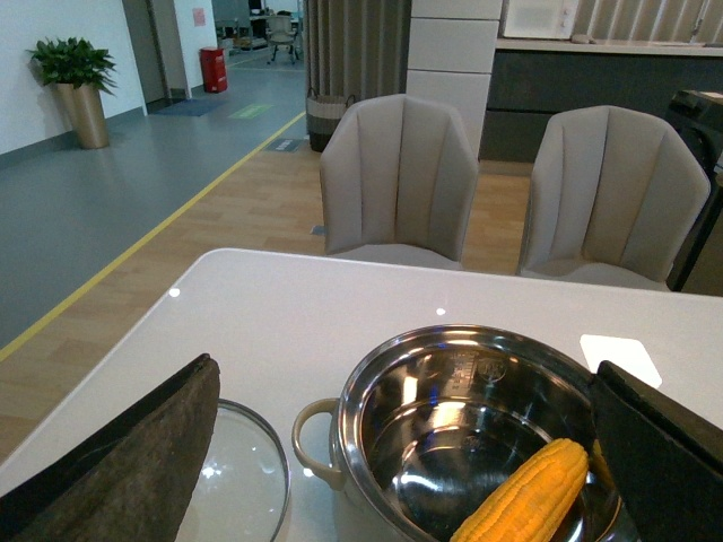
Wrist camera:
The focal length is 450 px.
Query: Is the surface at (450, 150) at less than 3000 millimeters from the camera? (Y/N)
Result: Y
Query: Is the separation between the surface at (188, 314) and the camera under 400 millimeters? (Y/N)
Result: N
Query: What's the z-distance of the surface at (310, 373) from the camera?
Result: 602 millimeters
Query: Quick one: depth of the surface at (206, 501)?
Result: 443 millimeters
Query: Compared to the surface at (522, 348), how much farther from the lens is the surface at (404, 223)?
Result: 1080 millimeters
Query: For this image, is the surface at (482, 515) less than 700 millimeters away from the camera? (Y/N)
Result: Y
